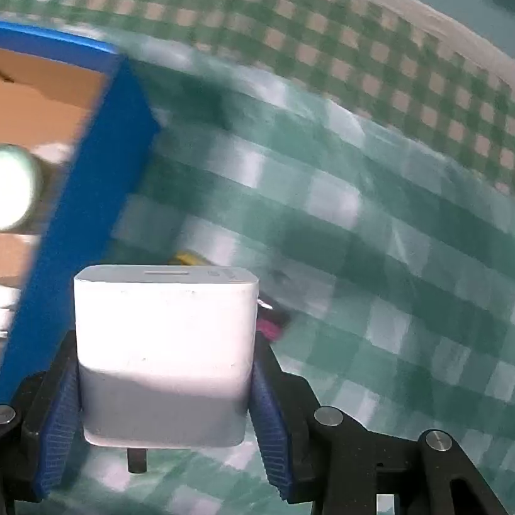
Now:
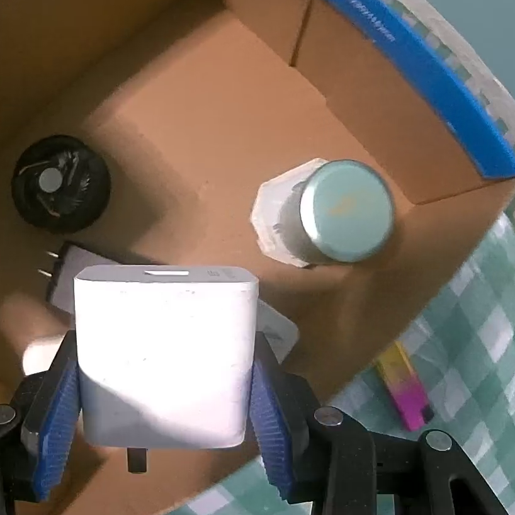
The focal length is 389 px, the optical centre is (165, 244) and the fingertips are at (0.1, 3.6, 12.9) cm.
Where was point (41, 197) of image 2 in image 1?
out of view
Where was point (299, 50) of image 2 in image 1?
[1, 71]
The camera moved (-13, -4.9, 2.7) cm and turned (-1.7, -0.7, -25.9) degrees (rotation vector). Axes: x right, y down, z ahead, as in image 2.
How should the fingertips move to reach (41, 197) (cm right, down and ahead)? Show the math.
Same point in image 1: out of view, so can't triangulate
Estimated depth ≈ 21.8 cm
Right of the camera ≈ -7.2 cm
Down from the camera ≈ -2.7 cm
From the fingertips = (right, down, depth) - fingertips = (-7.2, -2.7, 21.8) - (0.1, 3.6, 12.9) = (-7.3, -6.3, 8.9) cm
Between the fingers? no
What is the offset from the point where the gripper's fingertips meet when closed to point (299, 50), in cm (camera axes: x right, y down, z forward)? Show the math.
Same point in image 1: (1, 71)
Lens distortion: too large to triangulate
Estimated depth ≈ 20.7 cm
Right of the camera ≈ 8.3 cm
Down from the camera ≈ -11.9 cm
From the fingertips = (right, down, depth) - fingertips = (8.3, -11.9, 20.7) - (0.1, 3.6, 12.9) = (8.2, -15.5, 7.8) cm
Between the fingers? no
